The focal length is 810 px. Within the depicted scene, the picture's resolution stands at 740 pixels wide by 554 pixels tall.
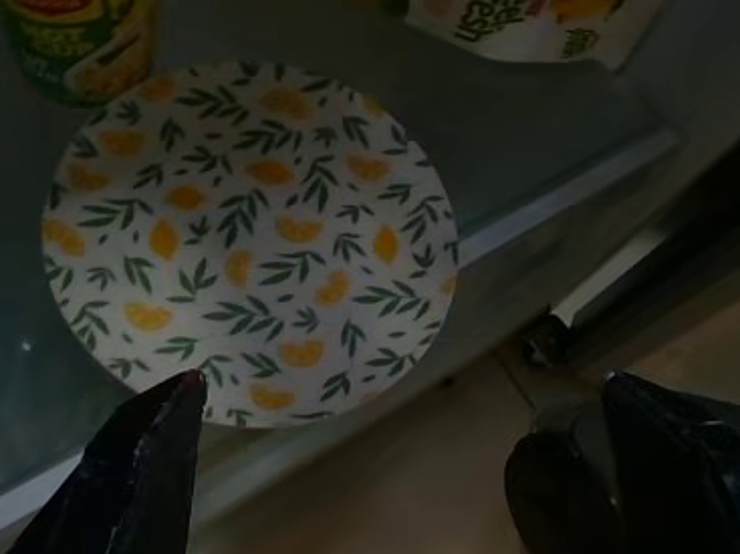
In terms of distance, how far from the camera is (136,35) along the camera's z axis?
0.254 meters

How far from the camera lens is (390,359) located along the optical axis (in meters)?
0.265

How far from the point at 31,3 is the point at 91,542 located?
19.5 cm

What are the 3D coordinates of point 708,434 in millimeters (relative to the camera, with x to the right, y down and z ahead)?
(35, 16, 83)

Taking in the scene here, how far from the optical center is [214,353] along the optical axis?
0.254 metres

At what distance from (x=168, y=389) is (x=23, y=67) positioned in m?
0.213

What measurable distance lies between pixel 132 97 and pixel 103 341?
8.7 cm

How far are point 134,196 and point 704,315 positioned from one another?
0.264 metres

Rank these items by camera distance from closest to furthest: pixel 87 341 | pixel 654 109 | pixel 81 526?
pixel 81 526 < pixel 87 341 < pixel 654 109

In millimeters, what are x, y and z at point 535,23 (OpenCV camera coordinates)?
(65, -99, 320)

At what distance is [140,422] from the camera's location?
0.283 ft

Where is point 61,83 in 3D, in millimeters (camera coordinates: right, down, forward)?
(-101, -63, 263)

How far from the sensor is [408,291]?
0.277 meters

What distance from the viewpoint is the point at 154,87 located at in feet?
0.920

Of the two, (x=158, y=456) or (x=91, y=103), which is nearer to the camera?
(x=158, y=456)

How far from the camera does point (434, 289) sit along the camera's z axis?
27.9 centimetres

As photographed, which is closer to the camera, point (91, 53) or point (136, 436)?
point (136, 436)

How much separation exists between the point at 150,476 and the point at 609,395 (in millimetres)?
59

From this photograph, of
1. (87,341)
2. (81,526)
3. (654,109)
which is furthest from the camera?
(654,109)

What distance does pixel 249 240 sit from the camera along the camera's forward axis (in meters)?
0.271

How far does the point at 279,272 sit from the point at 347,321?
2.8cm

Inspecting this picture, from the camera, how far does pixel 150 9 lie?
251mm

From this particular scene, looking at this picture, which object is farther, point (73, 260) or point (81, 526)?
point (73, 260)
